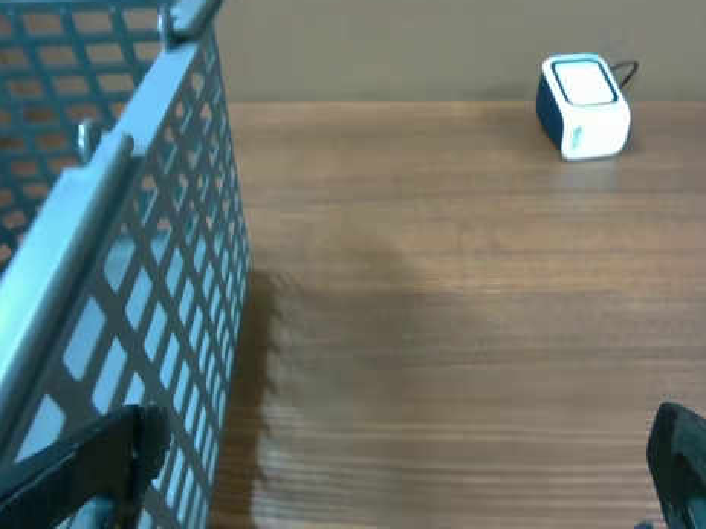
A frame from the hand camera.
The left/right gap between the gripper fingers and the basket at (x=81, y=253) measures 9 cm left.
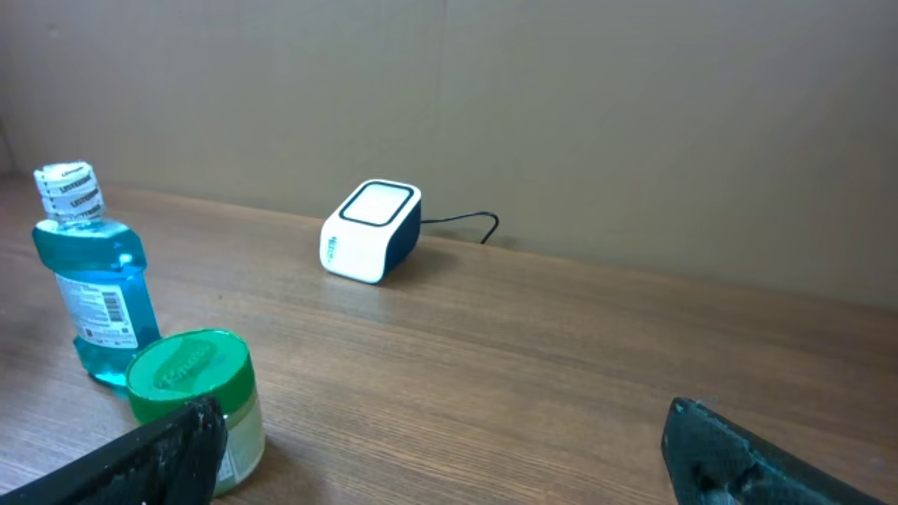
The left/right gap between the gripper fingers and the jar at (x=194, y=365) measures 15 cm left.
